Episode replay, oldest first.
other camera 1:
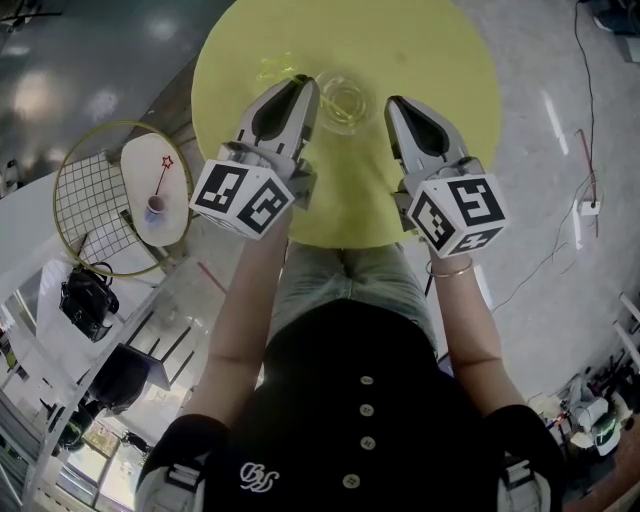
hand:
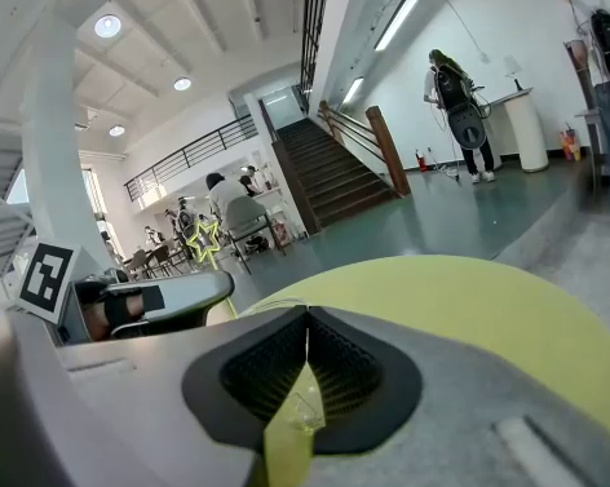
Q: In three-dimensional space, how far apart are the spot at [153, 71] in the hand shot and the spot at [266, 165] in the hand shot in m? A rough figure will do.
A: 6.0 m
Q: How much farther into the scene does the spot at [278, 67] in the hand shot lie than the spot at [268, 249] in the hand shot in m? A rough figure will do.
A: 2.2 m
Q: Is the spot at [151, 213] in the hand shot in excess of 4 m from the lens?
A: yes
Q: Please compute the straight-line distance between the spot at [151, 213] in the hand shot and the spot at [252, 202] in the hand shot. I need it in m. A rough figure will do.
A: 7.3 m
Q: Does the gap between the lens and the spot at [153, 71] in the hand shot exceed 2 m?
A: yes
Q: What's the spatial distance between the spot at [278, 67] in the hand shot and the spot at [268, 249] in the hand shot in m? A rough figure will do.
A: 6.3 m
